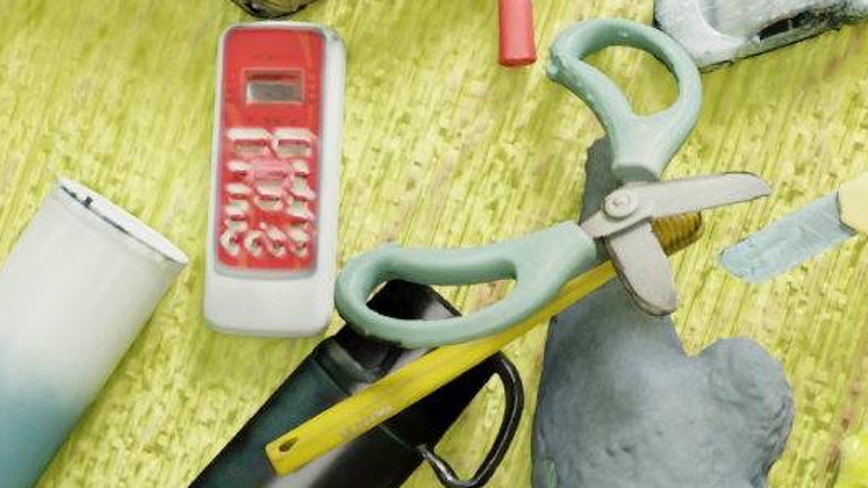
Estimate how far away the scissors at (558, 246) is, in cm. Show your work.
Edge pixels: (671, 39), (387, 343)
Physical size parallel to the image plane ≈ 16.2 cm
Size in the image = √((671 − 387)² + (343 − 39)²) = 416 px
Focal length ≈ 1500 px
Depth = focal length × physical size ÷ size in the image = 1500 × 16.2 ÷ 416 = 58.4 cm
